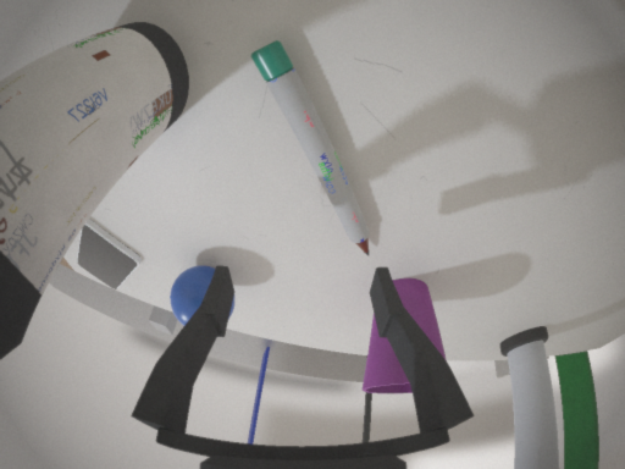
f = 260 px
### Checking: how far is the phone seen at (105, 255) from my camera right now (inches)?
8.5 inches

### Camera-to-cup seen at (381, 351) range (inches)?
6.3 inches

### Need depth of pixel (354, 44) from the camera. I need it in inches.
3.1 inches

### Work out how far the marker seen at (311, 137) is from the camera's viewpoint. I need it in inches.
3.9 inches

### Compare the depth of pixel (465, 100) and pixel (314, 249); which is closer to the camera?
pixel (465, 100)

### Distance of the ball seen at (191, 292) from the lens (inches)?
6.8 inches

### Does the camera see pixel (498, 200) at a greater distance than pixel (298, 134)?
yes

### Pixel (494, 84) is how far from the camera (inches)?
3.1 inches

